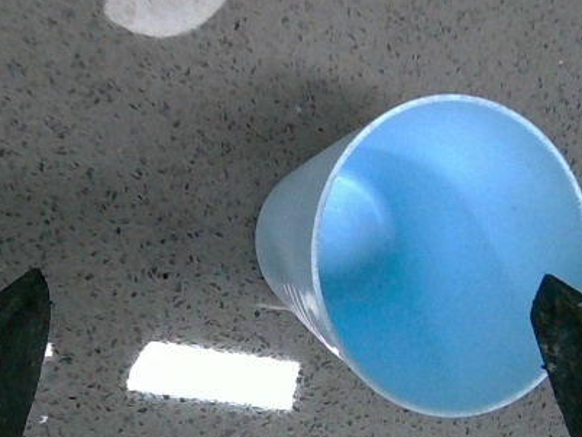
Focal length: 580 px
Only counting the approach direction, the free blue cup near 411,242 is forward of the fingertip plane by 3.5in.
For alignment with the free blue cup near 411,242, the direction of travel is right.
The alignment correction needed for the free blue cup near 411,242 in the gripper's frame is 2.1in to the right and 2.1in down.
